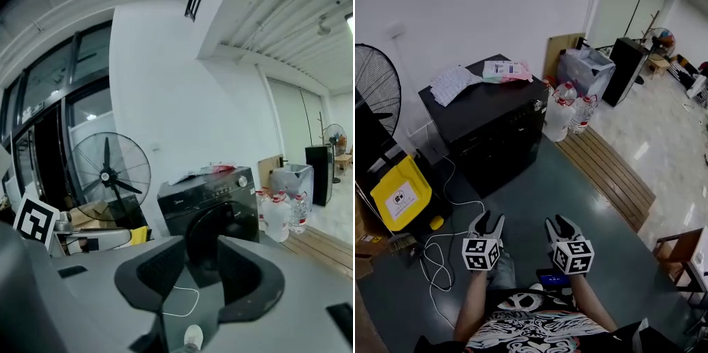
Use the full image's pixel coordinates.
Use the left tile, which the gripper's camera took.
Is it more than 39 centimetres from the camera to the door near <202, 250>?
Answer:
yes
When you look at this picture and think about how far things are from the camera, which would you say is nearer, the point at <220, 208> or the point at <261, 143>?
Answer:
point at <220, 208>
please estimate depth for the point at <269, 117>
I need it in centimeters.
Answer:
132
